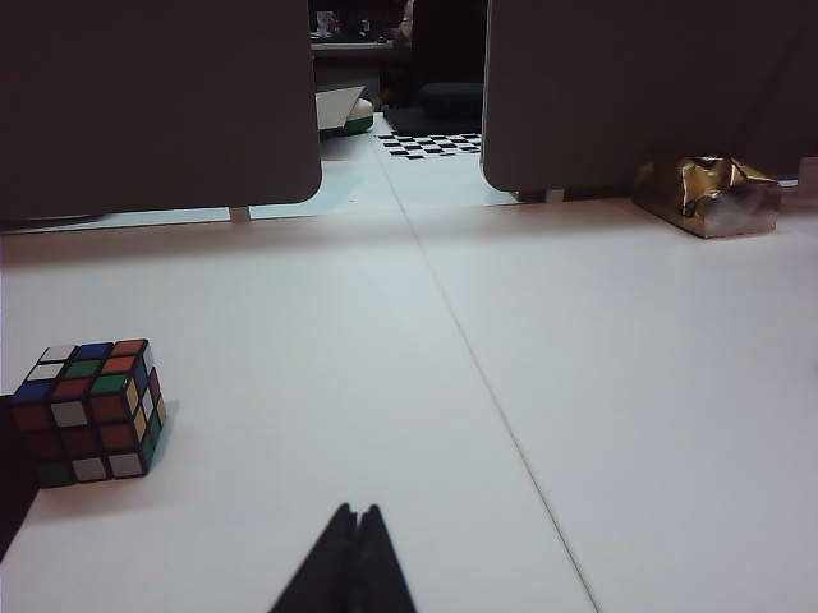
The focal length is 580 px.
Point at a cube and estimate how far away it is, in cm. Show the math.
Position in the image: (90, 414)
Edge pixels: (15, 422), (164, 402)
Span in pixels = √((164 − 15)² + (422 − 402)²) = 150 px
Physical span ≈ 8.1 cm
Depth = focal length × physical span ÷ span in pixels = 580 × 8.1 ÷ 150 = 31.3 cm
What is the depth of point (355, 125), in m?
1.16
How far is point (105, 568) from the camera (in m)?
0.27
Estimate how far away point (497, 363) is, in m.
0.43
